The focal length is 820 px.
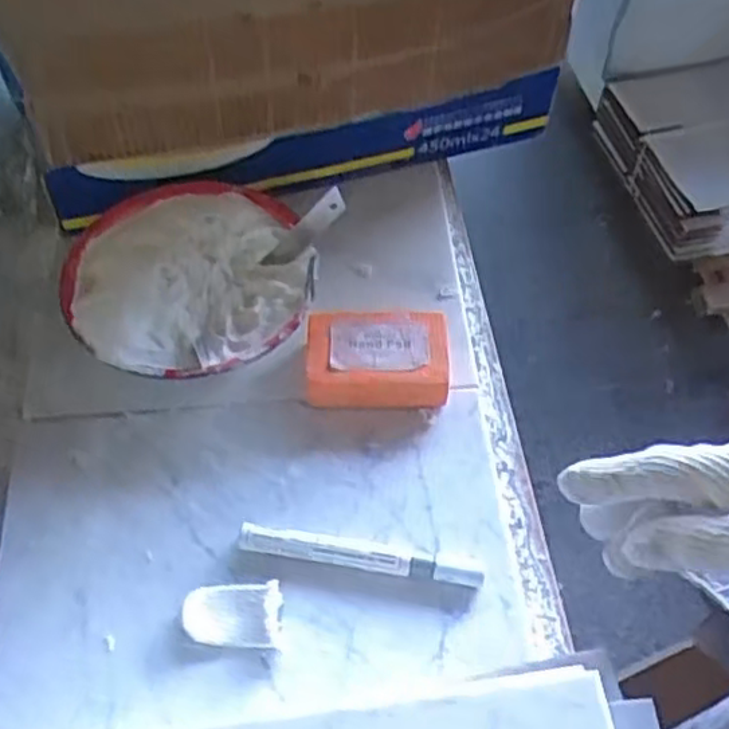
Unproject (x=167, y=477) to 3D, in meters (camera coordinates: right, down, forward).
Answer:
(-0.125, 0.071, 0.525)

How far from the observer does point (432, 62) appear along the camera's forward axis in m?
0.620

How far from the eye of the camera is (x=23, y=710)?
1.444ft

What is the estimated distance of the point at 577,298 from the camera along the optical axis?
64.17 inches

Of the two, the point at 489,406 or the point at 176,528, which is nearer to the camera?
the point at 176,528

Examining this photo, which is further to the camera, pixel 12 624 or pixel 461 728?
pixel 12 624

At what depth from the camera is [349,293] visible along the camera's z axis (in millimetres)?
606

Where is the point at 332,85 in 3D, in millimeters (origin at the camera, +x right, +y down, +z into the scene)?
(-24, -205, 606)

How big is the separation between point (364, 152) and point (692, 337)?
42.87 inches

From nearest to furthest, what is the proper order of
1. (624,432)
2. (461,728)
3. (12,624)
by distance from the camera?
1. (461,728)
2. (12,624)
3. (624,432)

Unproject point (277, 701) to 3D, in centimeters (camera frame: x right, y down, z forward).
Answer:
(-4.7, 18.2, 44.8)

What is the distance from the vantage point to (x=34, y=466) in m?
0.534

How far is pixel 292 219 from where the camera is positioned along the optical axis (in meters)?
0.592

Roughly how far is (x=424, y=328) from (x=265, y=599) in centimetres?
20.4

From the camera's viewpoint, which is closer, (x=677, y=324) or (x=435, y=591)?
(x=435, y=591)

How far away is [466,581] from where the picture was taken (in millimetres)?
475

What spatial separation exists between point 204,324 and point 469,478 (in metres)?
0.198

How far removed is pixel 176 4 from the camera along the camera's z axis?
1.709 feet

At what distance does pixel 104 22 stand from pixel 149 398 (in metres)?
0.243

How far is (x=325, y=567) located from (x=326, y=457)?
7.6 cm

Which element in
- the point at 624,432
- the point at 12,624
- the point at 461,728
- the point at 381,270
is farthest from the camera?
the point at 624,432

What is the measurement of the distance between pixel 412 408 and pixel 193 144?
25.5cm

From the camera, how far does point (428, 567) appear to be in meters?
0.477
